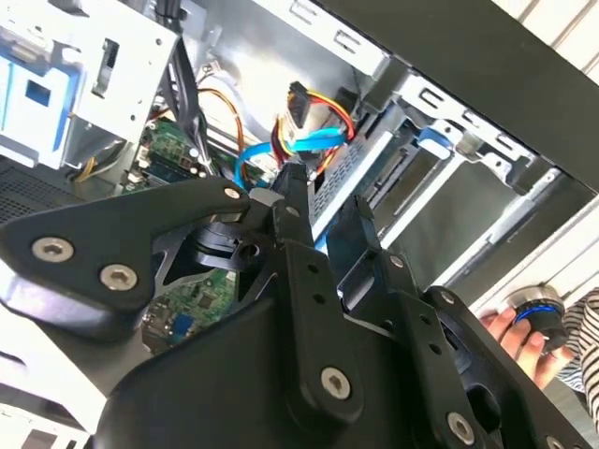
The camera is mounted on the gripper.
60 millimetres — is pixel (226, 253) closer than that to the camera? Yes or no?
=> no
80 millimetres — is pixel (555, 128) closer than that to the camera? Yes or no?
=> no
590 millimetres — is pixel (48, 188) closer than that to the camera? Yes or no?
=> yes
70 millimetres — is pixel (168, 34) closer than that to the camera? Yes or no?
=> no
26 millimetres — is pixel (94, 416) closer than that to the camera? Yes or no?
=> no
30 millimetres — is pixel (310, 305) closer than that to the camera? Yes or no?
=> no
